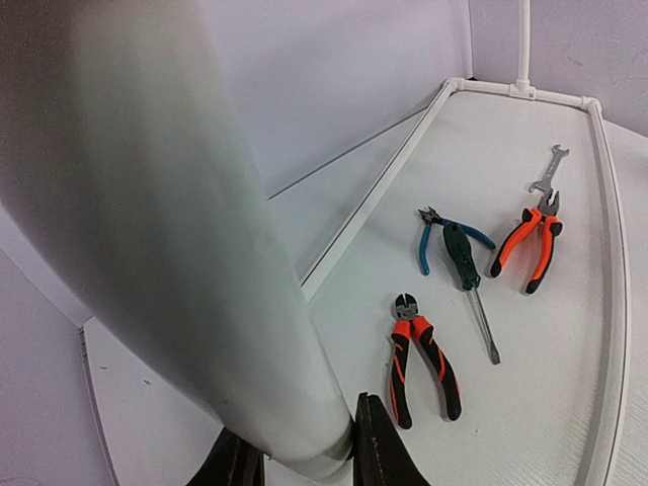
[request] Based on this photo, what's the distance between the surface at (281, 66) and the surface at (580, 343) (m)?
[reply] 0.592 m
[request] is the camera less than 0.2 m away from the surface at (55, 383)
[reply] No
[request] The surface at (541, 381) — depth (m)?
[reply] Estimated at 0.281 m.
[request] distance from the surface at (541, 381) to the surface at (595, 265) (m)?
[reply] Roughly 0.190 m in a straight line.
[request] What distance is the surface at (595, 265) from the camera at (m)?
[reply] Roughly 0.351 m from the viewpoint.
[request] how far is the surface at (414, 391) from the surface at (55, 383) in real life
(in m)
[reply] Around 0.445 m, point to point.
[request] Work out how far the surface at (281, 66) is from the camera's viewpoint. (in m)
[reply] That's 0.540 m.
